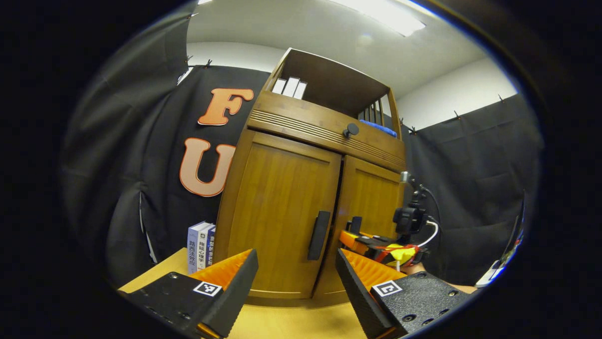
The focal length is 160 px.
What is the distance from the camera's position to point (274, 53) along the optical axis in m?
1.620

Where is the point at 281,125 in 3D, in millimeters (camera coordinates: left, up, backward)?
(52, 139, -421)

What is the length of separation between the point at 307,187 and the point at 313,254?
0.638ft

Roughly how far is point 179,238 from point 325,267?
794 mm

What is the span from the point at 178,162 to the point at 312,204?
2.539ft

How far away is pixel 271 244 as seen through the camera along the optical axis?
0.342 m

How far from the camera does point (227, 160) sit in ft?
2.427

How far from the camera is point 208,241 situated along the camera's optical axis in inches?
15.86

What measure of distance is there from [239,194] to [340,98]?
2.925 ft

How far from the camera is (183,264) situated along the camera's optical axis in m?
0.434

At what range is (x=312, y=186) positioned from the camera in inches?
16.01

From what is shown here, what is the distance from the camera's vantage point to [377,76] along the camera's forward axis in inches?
75.31

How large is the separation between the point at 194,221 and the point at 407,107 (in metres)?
2.938

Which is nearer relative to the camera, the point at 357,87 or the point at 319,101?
the point at 357,87

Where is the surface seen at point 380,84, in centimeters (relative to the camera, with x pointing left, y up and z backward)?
(-46.4, 56.4, -72.2)

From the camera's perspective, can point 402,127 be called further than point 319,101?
Yes

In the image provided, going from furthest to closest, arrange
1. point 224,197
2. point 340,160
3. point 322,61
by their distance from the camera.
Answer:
1. point 322,61
2. point 340,160
3. point 224,197

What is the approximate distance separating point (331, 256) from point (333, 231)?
86 millimetres

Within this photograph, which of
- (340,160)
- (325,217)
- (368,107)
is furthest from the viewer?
(368,107)

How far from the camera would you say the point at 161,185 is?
634 millimetres

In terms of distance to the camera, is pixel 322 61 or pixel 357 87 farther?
pixel 357 87

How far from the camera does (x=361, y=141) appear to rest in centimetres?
48.3

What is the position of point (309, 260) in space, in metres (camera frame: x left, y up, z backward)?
(-0.024, -0.272, -0.359)
